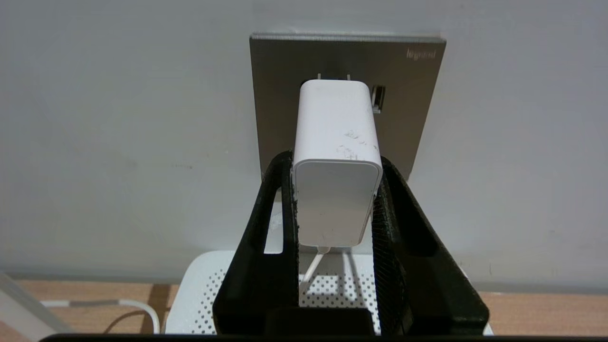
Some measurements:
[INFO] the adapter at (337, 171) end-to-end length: 7.0 centimetres
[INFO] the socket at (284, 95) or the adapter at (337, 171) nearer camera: the adapter
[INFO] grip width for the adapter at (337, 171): 2.9 centimetres
